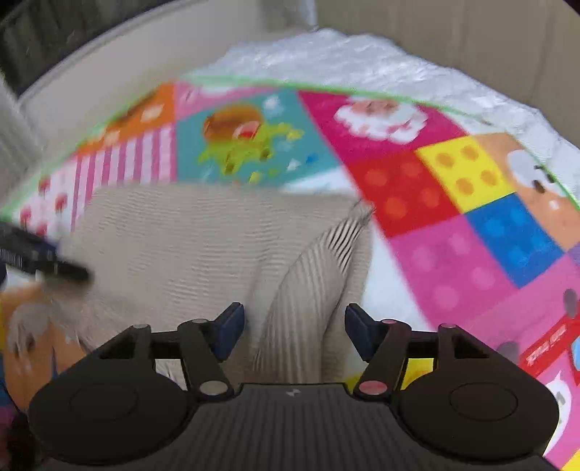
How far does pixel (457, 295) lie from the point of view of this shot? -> about 0.186m
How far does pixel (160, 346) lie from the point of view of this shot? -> about 0.078m
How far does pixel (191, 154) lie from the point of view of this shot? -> about 0.326m
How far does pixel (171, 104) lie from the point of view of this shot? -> about 0.364m
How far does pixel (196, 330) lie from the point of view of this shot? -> about 0.085m
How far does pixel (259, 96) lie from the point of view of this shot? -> about 0.362m
